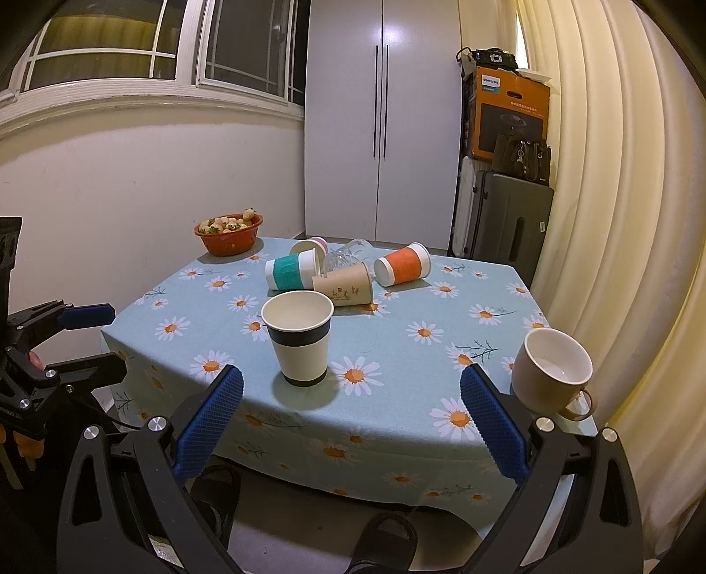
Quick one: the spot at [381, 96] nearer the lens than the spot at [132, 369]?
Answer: no
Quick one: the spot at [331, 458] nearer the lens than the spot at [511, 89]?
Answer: yes
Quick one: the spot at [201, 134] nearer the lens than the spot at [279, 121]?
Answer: yes
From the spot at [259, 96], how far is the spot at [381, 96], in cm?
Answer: 74.4 cm
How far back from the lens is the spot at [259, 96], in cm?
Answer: 103.7 cm
